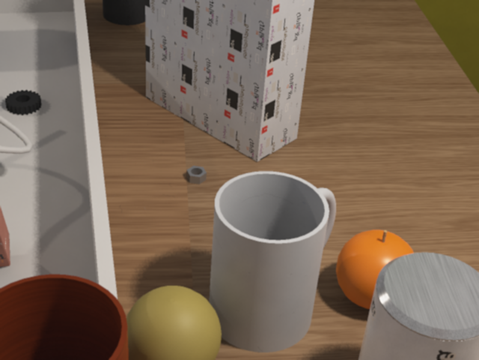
In terms of distance from the camera, does the gear @ (23, 102) exceed the mug @ (266, 271)? Write 1 for yes and 0 for no.
Answer: 1
Okay, pixel (28, 174) versus pixel (356, 344): which one's closer to the camera? Reply in plain English.
Answer: I'd say pixel (356, 344).
From this vantage point, how far off is pixel (232, 349)? Reply in plain English.
Answer: I'd say 0.577 meters.
The nut @ (196, 175) is how far from the camera? Reply in plain English.
Answer: About 0.729 meters from the camera.
